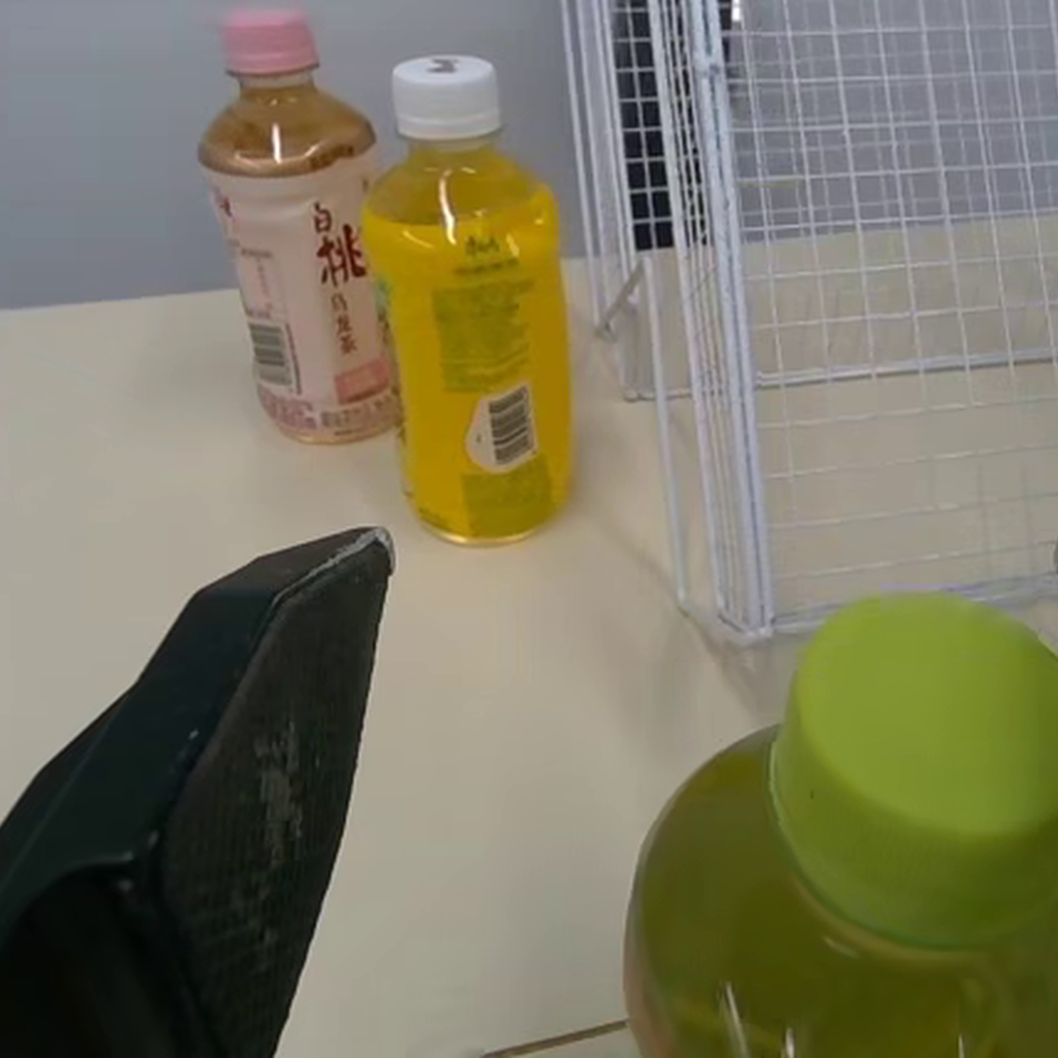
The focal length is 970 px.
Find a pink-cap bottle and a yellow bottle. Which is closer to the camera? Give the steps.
Pink-cap bottle: pixel (265, 38), depth ≈ 32.0 cm
Yellow bottle: pixel (458, 223), depth ≈ 28.1 cm
Depths: 28.1 < 32.0
Answer: yellow bottle
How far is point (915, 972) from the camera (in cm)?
8.7
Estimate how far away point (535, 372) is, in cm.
31.4
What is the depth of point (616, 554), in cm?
34.3
